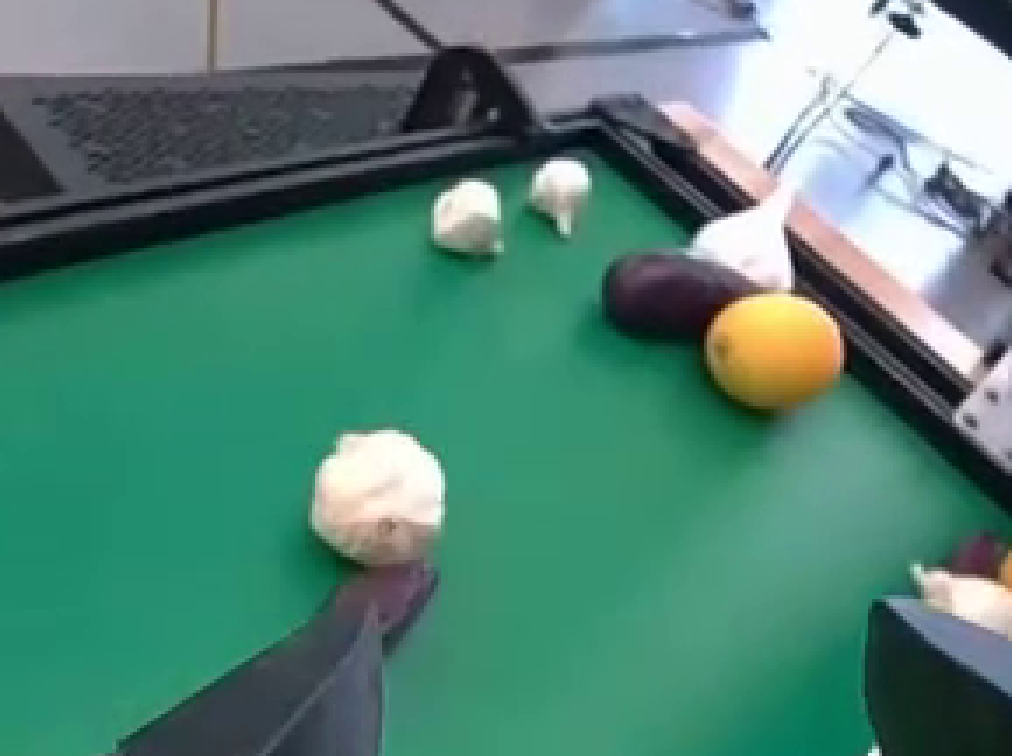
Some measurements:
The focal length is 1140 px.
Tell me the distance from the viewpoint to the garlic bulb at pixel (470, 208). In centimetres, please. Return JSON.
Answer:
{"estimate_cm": 55.1}
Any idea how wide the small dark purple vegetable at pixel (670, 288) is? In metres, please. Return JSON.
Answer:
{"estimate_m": 0.045}
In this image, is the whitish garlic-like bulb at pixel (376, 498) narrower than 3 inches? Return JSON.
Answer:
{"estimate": true}
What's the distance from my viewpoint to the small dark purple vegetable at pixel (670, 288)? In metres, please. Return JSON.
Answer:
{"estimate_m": 0.586}
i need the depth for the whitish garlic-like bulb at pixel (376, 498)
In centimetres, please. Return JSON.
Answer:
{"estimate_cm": 37.5}
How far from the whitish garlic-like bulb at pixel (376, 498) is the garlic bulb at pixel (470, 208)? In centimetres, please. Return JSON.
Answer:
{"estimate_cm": 22.4}
